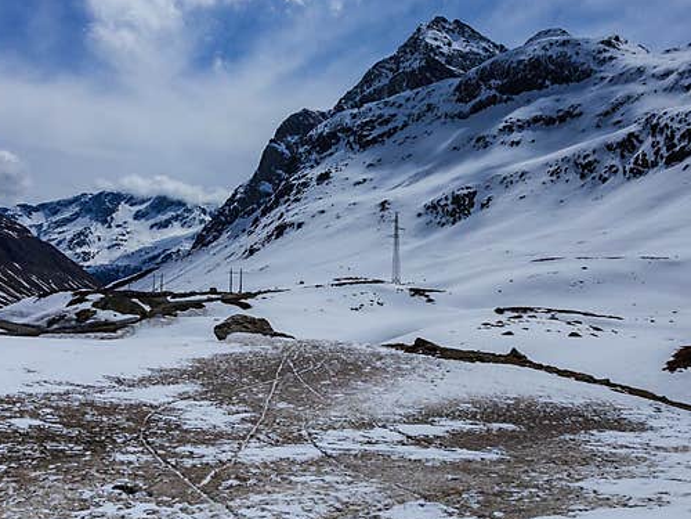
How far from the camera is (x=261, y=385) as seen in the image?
76.4ft

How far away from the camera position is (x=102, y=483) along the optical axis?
1048 centimetres

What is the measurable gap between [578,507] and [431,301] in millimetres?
67683

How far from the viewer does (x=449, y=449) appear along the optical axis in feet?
49.8

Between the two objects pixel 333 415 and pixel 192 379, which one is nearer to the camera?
pixel 333 415

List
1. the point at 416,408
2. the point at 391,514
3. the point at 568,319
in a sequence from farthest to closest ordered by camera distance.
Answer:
the point at 568,319 → the point at 416,408 → the point at 391,514

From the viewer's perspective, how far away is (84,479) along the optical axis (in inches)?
421

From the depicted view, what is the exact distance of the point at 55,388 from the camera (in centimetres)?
1971

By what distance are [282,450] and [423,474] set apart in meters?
3.28

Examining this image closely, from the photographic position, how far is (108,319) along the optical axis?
2546 inches

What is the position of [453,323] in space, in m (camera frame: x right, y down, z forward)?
(8.66, 5.09, 50.30)

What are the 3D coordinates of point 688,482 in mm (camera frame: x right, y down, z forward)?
(6422, 4159, 11969)

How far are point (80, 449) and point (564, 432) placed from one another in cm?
1270

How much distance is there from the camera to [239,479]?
11.2m

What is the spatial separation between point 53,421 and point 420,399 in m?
11.8

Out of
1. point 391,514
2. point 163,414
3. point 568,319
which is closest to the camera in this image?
point 391,514

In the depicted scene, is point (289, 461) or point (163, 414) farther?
point (163, 414)

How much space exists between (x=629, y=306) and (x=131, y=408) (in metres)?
62.8

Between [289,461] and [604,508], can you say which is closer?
[604,508]

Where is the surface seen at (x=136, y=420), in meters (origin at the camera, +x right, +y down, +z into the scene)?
(-5.35, 4.11, 16.37)

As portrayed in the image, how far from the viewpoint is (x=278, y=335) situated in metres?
41.9

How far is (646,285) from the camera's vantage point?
240 ft

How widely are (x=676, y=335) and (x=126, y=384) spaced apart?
38191mm
